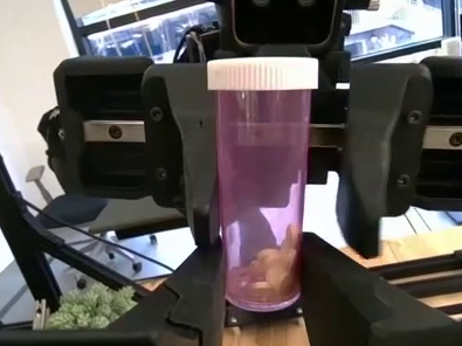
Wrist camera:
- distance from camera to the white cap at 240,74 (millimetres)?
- 83 millimetres
